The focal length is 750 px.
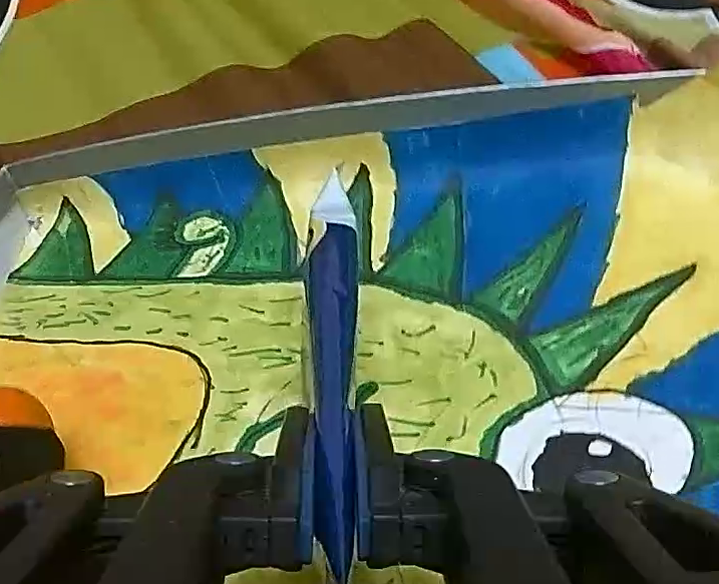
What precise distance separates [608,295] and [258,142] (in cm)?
15.4

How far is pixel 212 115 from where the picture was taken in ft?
1.072

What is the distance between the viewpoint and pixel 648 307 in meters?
0.230

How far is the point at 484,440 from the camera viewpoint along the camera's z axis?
0.207 metres

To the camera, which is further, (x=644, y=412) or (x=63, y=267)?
(x=63, y=267)

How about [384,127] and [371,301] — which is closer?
[371,301]

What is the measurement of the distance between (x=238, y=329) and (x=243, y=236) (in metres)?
0.051

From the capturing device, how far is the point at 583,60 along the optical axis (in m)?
0.317

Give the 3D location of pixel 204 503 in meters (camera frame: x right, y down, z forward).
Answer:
(-0.019, 0.026, 0.088)

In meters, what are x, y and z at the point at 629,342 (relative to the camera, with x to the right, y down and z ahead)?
(0.083, 0.016, 0.222)

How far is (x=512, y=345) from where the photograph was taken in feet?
0.760

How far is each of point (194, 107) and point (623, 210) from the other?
19.4cm

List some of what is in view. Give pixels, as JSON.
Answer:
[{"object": "tangerine", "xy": [5, 410]}, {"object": "dark blue snack box", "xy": [331, 356]}]

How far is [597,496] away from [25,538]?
67 millimetres

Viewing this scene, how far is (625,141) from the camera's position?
272 millimetres

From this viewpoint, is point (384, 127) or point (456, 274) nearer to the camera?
point (456, 274)

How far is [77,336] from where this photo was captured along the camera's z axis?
0.901 ft

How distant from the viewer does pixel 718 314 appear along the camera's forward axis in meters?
0.220
